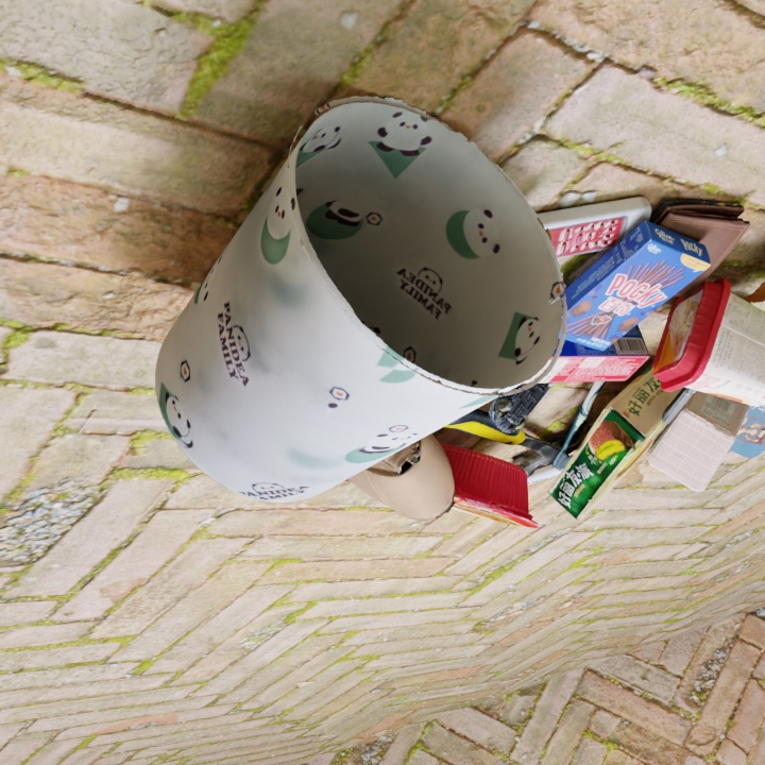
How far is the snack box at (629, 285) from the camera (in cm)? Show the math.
Opposite edges: (565, 339), (693, 239)
Physical size across the view ≈ 15.7 cm
Size in pixels = √((693 - 565)² + (339 - 239)²) = 162 px
Focal length ≈ 970 px
Distance from the camera = focal length · physical size / size in pixels = 970 · 15.7 / 162 = 94.0 cm
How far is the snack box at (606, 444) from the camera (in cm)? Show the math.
Opposite edges: (659, 385), (560, 505)
Physical size across the view ≈ 19.8 cm
Size in pixels = √((659 - 560)² + (505 - 385)²) = 156 px
Distance from the camera = focal length · physical size / size in pixels = 970 · 19.8 / 156 = 123.1 cm
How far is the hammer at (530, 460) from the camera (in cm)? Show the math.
Opposite edges: (449, 426), (584, 422)
Physical size across the view ≈ 16.1 cm
Size in pixels = √((584 - 449)² + (426 - 422)²) = 135 px
Distance from the camera = focal length · physical size / size in pixels = 970 · 16.1 / 135 = 115.7 cm
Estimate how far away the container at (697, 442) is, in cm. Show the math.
Opposite edges: (723, 398), (672, 479)
Physical size across the view ≈ 12.5 cm
Size in pixels = √((723 - 672)² + (479 - 398)²) = 96 px
Distance from the camera = focal length · physical size / size in pixels = 970 · 12.5 / 96 = 126.3 cm
